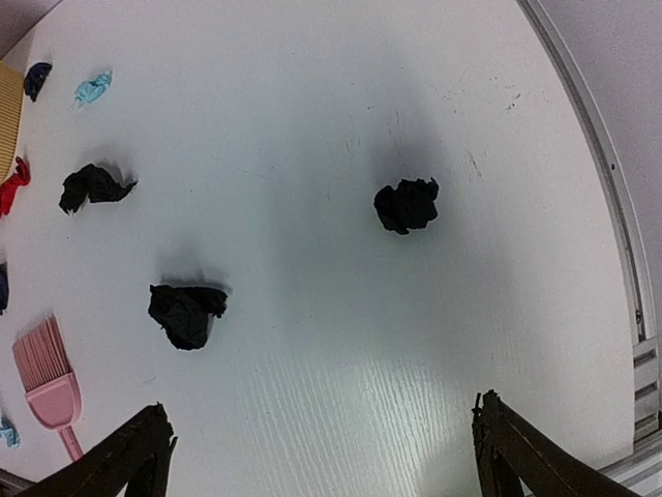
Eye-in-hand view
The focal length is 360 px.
- Should you shift left or right to be lined up with the pink brush?
(1) left
(2) right
- (1) left
- Should you shift left or right to be lined up with the brush handle?
(1) left
(2) right
- (1) left
- What's the range from the camera to the pink brush?
(1) 0.300m
(2) 0.193m
- (1) 0.300m
- how far do the fingers have to go forward to get to the brush handle
(1) 0.061m
(2) 0.109m
(3) 0.034m
(4) 0.194m
- (2) 0.109m
- How far vertically does the brush handle sit from the gripper's forward line, in the gripper's own frame?
(1) 0.226m down
(2) 0.226m up
- (1) 0.226m down
